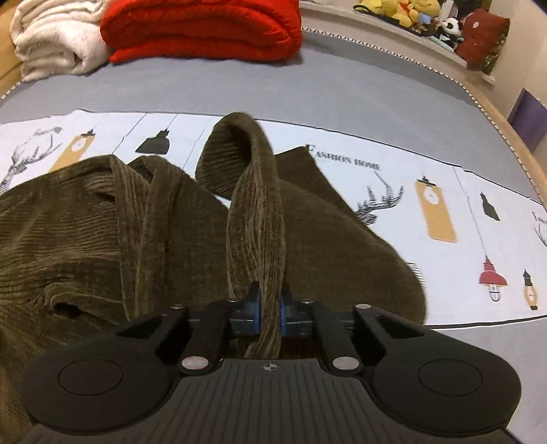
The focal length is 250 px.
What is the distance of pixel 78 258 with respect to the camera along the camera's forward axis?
0.650ft

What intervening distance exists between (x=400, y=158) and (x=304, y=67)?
38.9 centimetres

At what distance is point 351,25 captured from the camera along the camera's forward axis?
80.3 centimetres

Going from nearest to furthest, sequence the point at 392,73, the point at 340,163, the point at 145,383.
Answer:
the point at 145,383, the point at 340,163, the point at 392,73

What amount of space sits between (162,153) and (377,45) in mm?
1070

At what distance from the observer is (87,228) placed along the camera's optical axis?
0.799 feet

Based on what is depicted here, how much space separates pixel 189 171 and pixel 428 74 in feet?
3.50

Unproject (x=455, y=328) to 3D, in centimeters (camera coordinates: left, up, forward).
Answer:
(-22.5, -12.0, 23.5)

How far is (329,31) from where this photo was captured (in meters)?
0.85

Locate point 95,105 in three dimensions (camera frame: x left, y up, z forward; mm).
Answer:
(392, 279, 427)

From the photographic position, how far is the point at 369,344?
71 millimetres

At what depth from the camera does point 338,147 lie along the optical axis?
392 mm

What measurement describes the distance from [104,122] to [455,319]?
2.139 ft

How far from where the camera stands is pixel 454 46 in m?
0.78

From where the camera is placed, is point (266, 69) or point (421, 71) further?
point (421, 71)

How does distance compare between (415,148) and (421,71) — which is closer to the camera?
(415,148)

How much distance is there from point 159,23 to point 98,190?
54.1cm

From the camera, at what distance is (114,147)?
1.149ft

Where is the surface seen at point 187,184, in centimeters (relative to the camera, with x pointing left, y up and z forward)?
(7.9, 4.3, 23.6)

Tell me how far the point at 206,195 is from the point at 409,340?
0.21m

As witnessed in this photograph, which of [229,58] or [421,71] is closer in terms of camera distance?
[229,58]

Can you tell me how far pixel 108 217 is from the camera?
0.25 metres

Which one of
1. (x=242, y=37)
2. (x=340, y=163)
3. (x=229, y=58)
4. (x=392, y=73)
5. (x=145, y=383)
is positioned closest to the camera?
(x=145, y=383)
